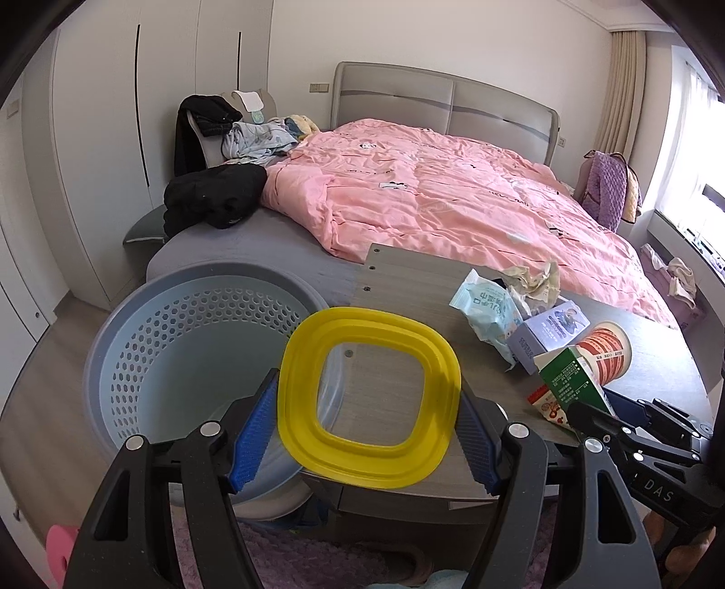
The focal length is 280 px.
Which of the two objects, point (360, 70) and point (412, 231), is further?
point (360, 70)

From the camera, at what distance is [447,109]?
1676mm

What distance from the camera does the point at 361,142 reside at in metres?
1.36

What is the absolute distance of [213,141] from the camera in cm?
116.1

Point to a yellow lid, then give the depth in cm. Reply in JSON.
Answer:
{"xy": [369, 394], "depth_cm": 22.5}

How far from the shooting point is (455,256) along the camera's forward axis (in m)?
0.57

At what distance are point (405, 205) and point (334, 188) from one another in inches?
8.66

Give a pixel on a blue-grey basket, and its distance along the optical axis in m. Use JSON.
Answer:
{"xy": [181, 345], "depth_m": 0.316}

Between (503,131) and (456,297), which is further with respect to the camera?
(503,131)

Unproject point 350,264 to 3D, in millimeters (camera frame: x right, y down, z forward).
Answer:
(-28, -93, 574)

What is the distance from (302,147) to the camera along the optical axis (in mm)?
1189

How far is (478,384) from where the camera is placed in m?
0.24

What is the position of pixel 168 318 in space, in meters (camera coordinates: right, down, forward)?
(-0.245, 0.011, 0.287)

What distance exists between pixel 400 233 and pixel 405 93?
1.80 meters

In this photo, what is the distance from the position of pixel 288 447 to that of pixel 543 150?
2550 mm

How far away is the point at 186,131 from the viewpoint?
102.2 centimetres

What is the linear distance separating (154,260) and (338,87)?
1.99 m

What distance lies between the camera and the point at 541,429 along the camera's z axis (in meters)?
0.20

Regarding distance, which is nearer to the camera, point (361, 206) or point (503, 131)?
point (361, 206)

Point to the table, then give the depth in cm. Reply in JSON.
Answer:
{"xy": [408, 281], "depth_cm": 33.8}
